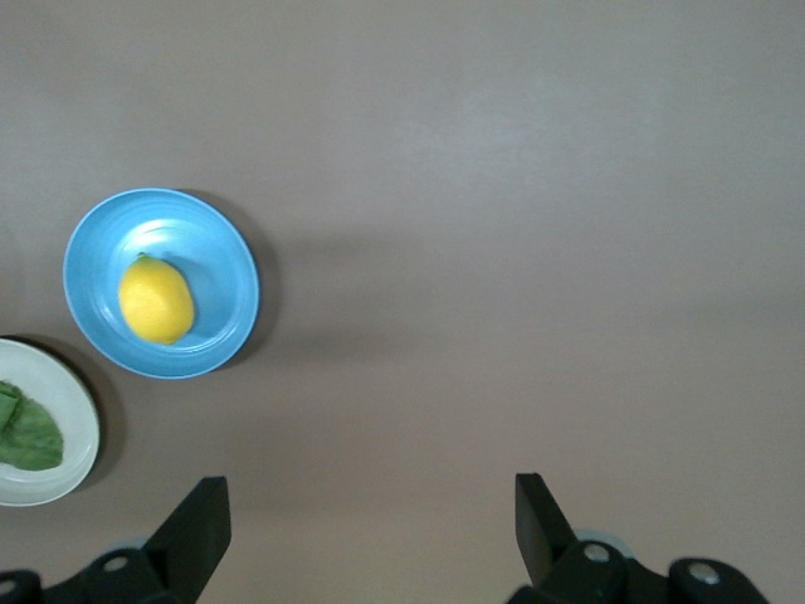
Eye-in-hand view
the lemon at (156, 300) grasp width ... 8.1 cm
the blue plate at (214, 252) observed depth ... 50.3 cm
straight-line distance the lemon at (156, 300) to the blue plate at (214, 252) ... 7.7 cm
